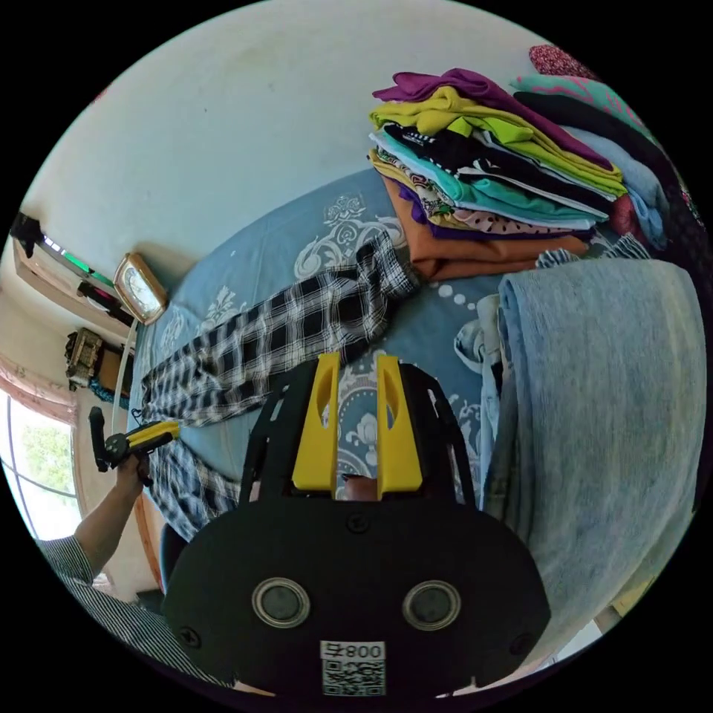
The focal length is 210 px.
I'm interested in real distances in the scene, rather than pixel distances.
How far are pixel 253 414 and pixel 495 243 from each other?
0.523m

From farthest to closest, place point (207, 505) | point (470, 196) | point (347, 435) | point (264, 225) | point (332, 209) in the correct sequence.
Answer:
point (264, 225)
point (332, 209)
point (207, 505)
point (347, 435)
point (470, 196)

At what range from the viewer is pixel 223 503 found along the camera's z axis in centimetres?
34.1

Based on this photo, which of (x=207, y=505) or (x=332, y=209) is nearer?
(x=207, y=505)

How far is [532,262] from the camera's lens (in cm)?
23.9

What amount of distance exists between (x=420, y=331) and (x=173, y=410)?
770 mm

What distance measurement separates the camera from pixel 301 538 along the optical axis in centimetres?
4.0

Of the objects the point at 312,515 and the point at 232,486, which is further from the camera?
the point at 232,486

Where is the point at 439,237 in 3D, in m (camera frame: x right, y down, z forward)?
(0.120, -0.178, 0.253)

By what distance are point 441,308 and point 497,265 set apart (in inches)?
4.70

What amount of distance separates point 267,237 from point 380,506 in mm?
751

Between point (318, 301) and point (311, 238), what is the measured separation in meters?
0.225

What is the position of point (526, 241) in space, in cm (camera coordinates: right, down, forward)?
(26.6, -18.7, 22.5)

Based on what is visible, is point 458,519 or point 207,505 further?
point 207,505

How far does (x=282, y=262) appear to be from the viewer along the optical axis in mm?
491

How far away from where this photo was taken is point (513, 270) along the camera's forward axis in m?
0.259

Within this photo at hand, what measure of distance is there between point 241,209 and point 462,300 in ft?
2.846

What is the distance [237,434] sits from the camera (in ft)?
1.258

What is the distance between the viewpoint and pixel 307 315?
0.396 meters

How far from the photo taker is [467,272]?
281 mm

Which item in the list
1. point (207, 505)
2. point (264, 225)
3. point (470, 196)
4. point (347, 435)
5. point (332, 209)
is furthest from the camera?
point (264, 225)

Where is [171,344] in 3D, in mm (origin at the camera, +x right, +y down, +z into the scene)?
(-796, -75, 684)

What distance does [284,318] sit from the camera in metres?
0.420
